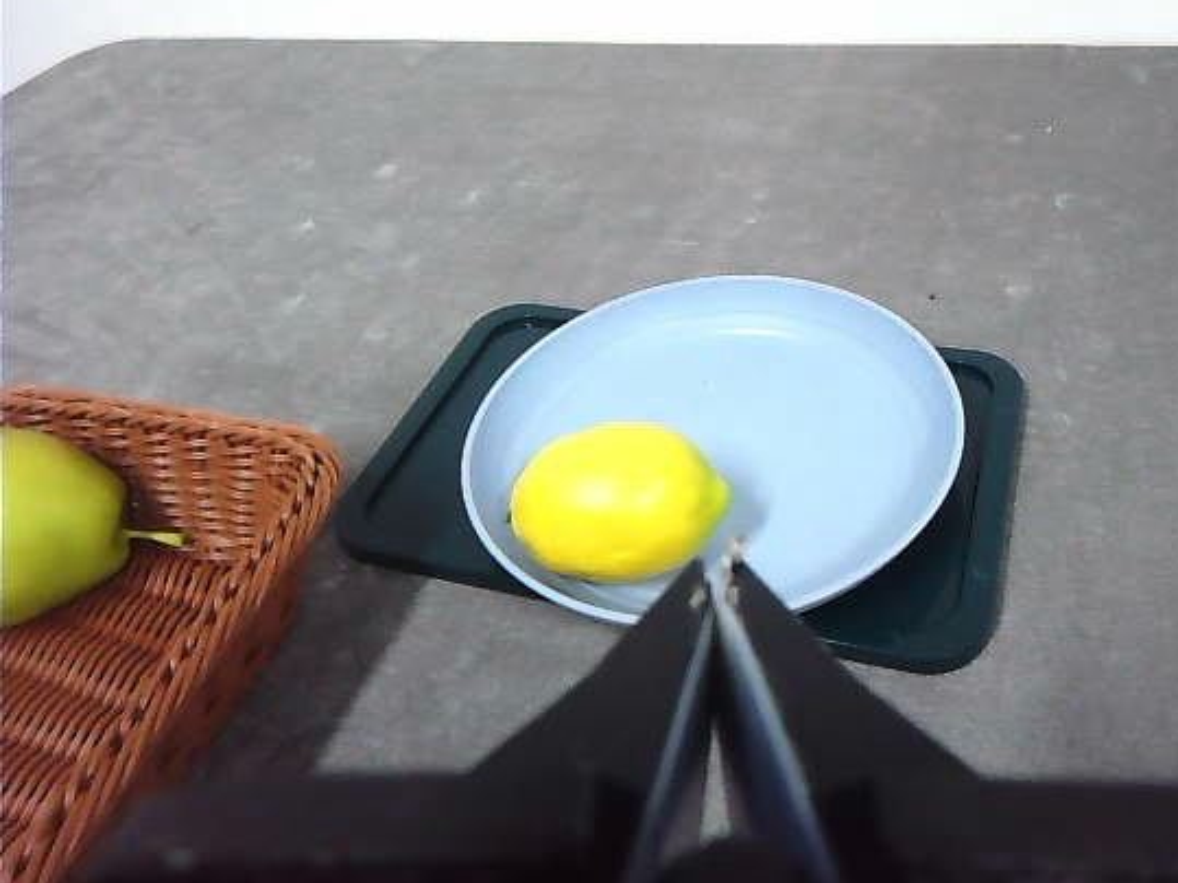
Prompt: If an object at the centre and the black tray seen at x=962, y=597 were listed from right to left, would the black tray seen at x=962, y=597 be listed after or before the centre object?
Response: before

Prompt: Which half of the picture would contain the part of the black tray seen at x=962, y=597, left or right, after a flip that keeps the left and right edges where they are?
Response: right

